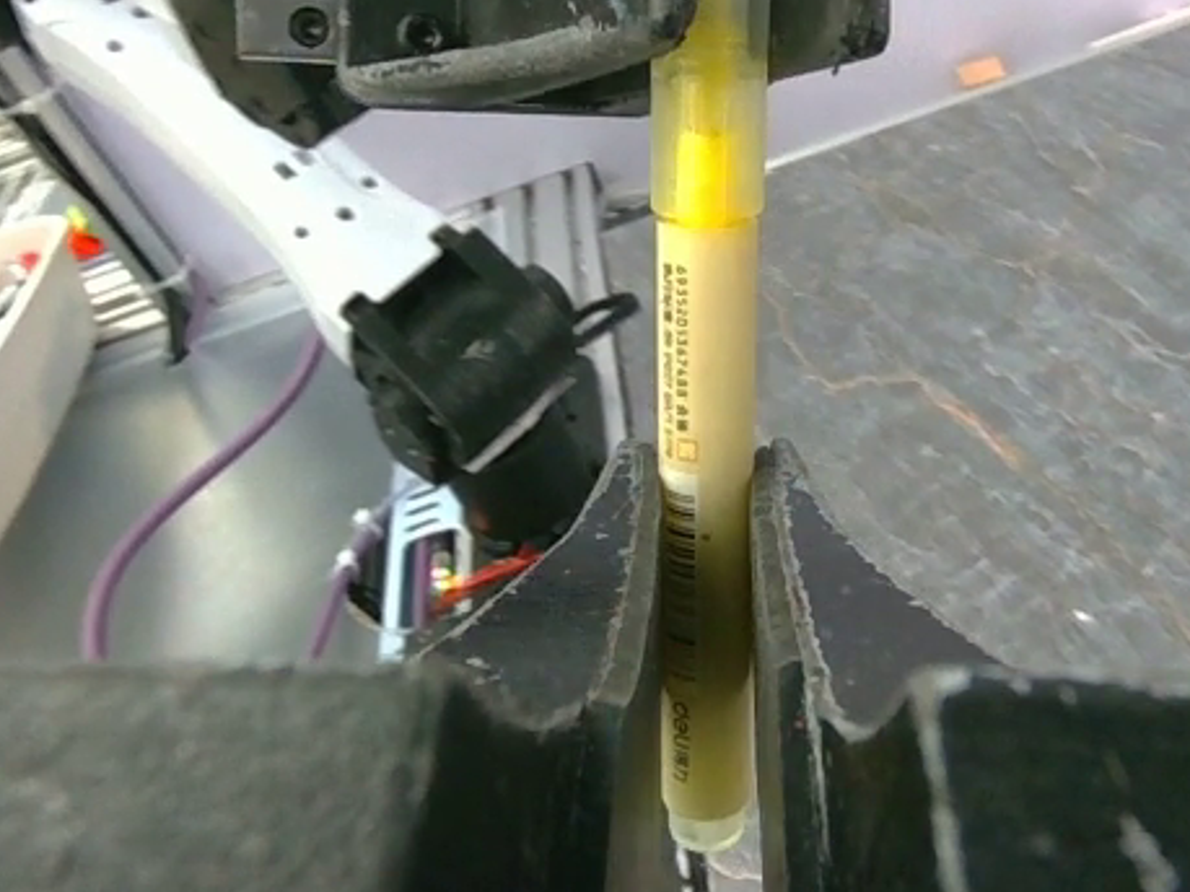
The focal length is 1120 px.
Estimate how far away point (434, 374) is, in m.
0.427
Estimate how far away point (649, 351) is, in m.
0.620
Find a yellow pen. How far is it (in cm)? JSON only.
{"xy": [711, 73], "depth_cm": 11.3}
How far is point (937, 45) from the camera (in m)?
0.770
